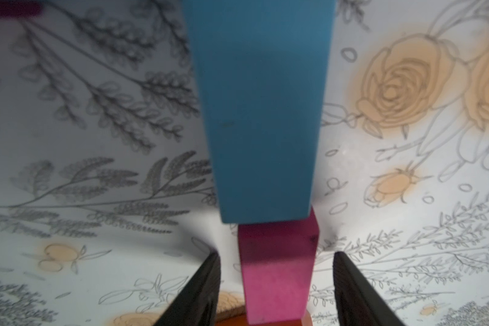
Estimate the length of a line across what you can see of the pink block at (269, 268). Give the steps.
Physical size ≈ 2.6 cm
Edges: (241, 272), (313, 263)
Size in pixels = √((313 − 241)² + (272 − 263)²) = 73 px
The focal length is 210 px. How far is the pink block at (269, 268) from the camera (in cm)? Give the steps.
Distance from the camera = focal length × physical size / size in pixels = 210 × 2.6 / 73 = 7.5 cm
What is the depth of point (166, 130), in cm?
6.2
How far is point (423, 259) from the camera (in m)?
0.112
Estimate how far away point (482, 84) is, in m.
0.064
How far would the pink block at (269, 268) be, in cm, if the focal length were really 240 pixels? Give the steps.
Distance from the camera = focal length × physical size / size in pixels = 240 × 2.6 / 73 = 8.5 cm
